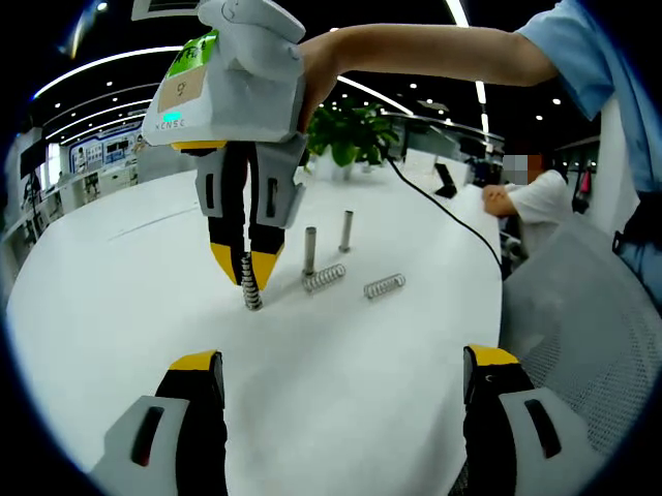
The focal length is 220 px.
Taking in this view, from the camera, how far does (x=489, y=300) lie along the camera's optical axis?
24.7 cm

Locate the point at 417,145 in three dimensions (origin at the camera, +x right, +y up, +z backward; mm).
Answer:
(1948, 2706, -4878)

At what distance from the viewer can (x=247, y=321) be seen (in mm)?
183

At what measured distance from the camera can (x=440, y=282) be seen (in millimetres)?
275

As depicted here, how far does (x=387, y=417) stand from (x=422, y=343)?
84 mm

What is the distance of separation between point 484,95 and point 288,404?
19.399ft

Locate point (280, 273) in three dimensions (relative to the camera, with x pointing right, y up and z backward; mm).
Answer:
(-71, -25, -255)

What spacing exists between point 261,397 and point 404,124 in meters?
6.124

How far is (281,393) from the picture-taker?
130mm

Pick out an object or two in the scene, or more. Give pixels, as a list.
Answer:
- person (528, 197)

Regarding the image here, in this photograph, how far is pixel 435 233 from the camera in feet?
1.416

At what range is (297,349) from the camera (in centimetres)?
16.7

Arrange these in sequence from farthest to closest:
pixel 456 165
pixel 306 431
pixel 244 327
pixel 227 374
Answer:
pixel 456 165, pixel 244 327, pixel 227 374, pixel 306 431

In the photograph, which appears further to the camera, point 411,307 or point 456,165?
point 456,165

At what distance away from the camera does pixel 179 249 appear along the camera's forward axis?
265 millimetres

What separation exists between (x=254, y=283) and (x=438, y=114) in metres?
6.119

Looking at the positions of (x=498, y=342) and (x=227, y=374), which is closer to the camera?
(x=227, y=374)

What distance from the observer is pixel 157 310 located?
0.538ft
